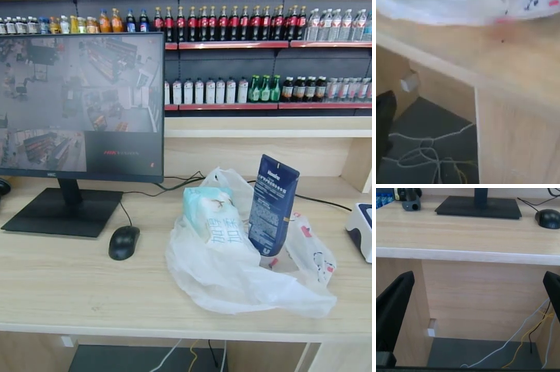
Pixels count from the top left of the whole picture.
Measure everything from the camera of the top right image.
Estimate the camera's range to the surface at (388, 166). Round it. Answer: 1.24 m
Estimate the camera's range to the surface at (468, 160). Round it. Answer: 1.19 m
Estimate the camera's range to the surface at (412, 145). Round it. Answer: 1.28 m
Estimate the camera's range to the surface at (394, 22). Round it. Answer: 0.31 m
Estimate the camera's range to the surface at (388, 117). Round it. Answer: 0.11 m
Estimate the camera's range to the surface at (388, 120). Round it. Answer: 0.11 m
